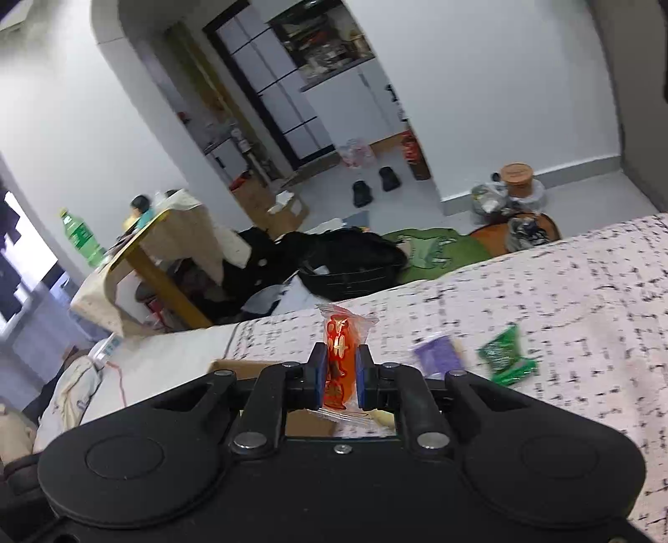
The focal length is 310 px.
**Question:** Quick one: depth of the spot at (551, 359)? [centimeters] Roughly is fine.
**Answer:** 25 cm

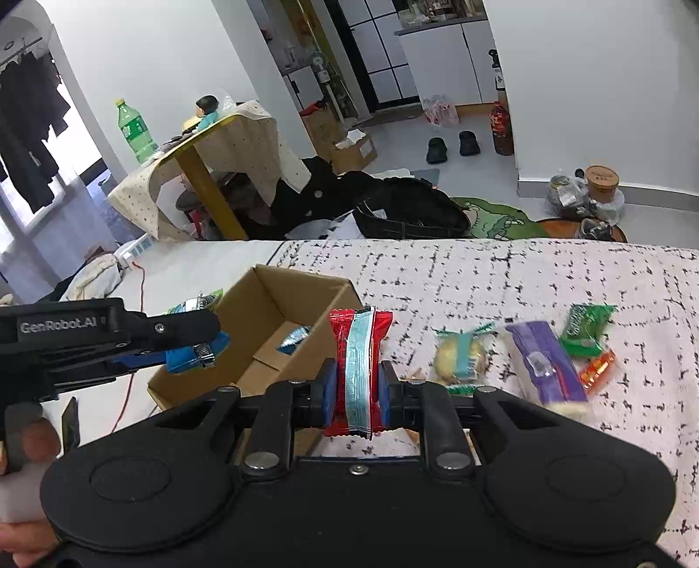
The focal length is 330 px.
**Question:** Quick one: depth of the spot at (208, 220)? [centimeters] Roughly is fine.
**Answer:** 144 cm

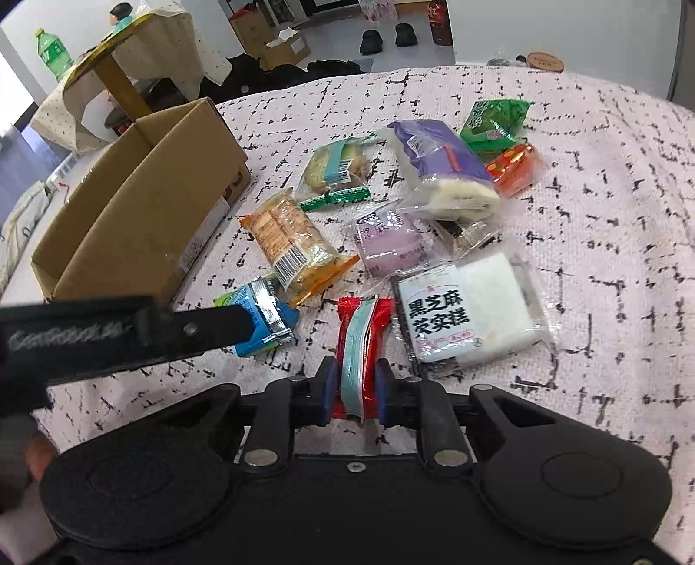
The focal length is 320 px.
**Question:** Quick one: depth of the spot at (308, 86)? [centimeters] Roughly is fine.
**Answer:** 35 cm

